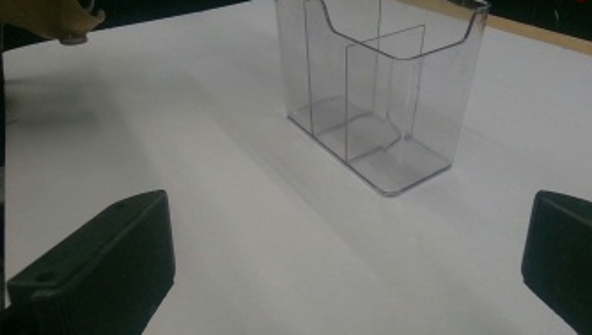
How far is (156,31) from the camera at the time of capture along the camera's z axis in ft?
1.697

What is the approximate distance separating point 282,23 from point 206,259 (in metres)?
0.163

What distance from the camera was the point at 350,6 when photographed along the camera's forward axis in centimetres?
26.2

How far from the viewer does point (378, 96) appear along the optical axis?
201 mm

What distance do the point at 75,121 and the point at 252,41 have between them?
0.735ft

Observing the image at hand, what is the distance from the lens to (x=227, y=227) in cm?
22.0

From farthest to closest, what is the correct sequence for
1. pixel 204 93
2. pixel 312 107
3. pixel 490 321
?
pixel 204 93
pixel 312 107
pixel 490 321

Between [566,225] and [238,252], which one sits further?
[238,252]

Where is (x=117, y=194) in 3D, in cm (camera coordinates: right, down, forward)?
(-11.4, 1.7, 25.0)

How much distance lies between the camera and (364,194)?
0.237m

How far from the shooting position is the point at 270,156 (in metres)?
0.275

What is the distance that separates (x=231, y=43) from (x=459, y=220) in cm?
35.1

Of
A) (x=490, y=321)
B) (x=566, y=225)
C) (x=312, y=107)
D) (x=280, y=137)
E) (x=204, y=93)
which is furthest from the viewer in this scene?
(x=204, y=93)

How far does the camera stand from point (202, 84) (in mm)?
378

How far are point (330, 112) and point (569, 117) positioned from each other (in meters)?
0.197

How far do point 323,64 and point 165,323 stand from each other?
0.544 feet

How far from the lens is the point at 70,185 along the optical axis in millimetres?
260

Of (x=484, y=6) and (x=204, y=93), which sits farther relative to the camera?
(x=204, y=93)

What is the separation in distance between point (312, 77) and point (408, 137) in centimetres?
8.0

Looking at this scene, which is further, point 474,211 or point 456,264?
point 474,211

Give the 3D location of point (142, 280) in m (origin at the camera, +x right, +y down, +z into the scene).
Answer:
(-0.028, 0.021, 0.070)

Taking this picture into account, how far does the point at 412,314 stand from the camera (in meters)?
0.170

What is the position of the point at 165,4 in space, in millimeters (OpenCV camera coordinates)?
(-217, -272, 657)
